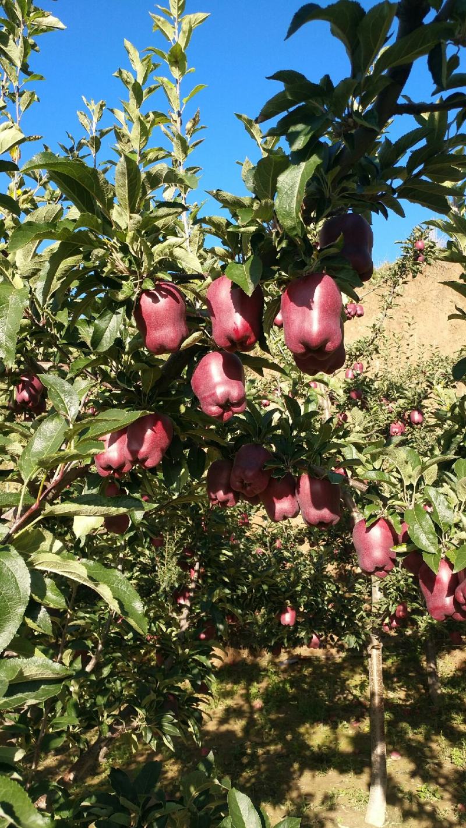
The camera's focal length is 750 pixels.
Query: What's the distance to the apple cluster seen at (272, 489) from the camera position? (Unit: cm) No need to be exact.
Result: Maybe 98 cm.
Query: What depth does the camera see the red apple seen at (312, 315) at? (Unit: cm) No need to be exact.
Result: Roughly 69 cm from the viewpoint.
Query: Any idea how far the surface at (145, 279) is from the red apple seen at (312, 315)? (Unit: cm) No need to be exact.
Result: I get 16 cm.
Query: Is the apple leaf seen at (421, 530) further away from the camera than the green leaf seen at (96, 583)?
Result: yes
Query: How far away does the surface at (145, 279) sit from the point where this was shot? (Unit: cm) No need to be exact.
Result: 71 cm from the camera.
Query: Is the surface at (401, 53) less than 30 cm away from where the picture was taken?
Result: no
